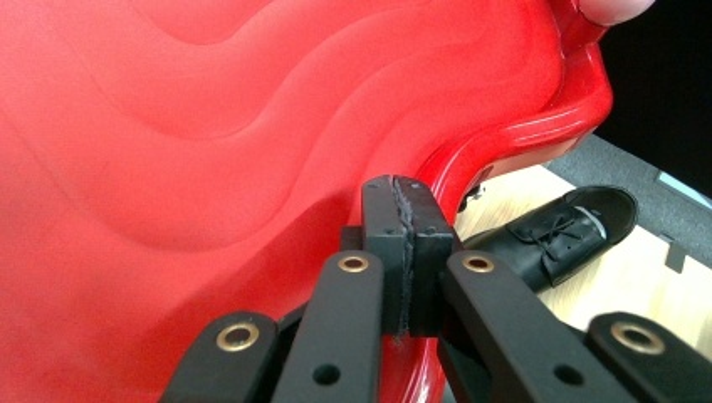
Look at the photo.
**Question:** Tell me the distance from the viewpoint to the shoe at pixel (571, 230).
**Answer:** Approx. 395 mm

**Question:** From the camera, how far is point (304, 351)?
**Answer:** Approx. 53 mm

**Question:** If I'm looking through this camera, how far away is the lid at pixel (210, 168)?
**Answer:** Approx. 119 mm

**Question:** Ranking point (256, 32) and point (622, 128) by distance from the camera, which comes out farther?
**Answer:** Point (622, 128)

